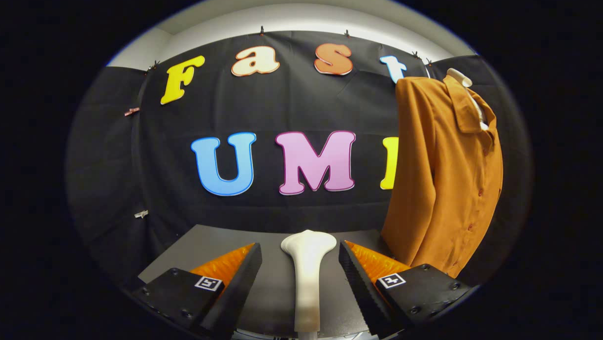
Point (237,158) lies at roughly 0.70 m from the camera.
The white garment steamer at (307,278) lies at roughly 0.20 m from the camera.
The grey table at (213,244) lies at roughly 0.32 m from the camera.
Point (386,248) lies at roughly 0.28 m from the camera.
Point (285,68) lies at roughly 0.63 m from the camera.
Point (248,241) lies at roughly 0.34 m from the camera.
